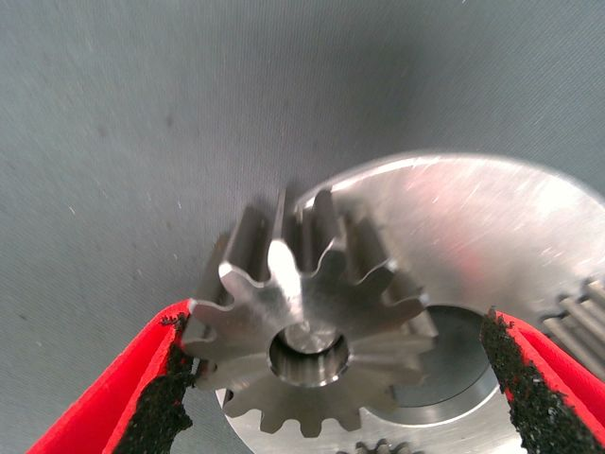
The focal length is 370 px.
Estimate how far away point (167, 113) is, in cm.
9.2
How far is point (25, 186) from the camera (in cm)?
9.8
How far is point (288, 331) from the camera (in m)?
0.077
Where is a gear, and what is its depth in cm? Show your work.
Location: (309, 331)
Endpoints: (218, 243), (395, 407)
Apparent size = sqrt((395 - 218)**2 + (407 - 243)**2) = 241 px
Physical size ~ 5.4 cm
Distance from the camera = focal length * physical size / apparent size = 370 * 5.4 / 241 = 8.3 cm
